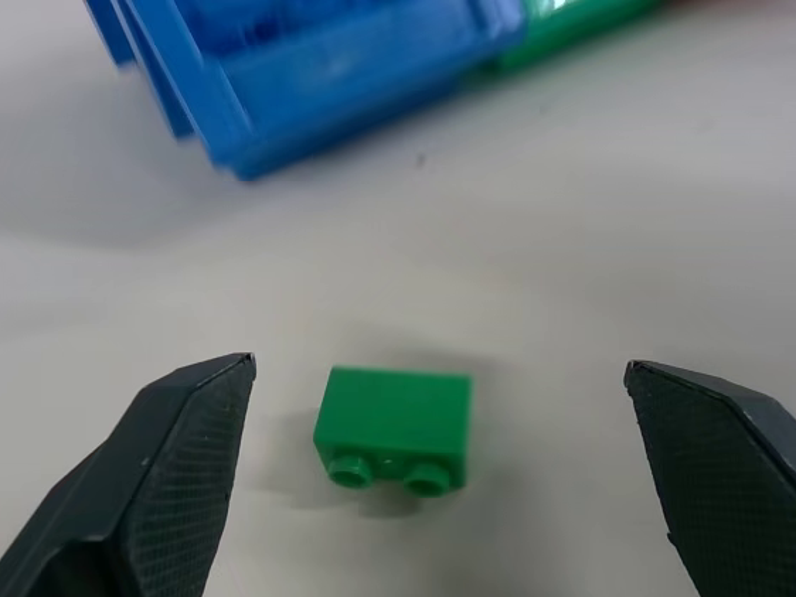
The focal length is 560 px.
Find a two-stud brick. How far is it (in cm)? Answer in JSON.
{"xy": [394, 426], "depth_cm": 10.9}
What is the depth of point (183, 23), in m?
0.169
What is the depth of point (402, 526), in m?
0.113
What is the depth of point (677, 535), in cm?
8.3
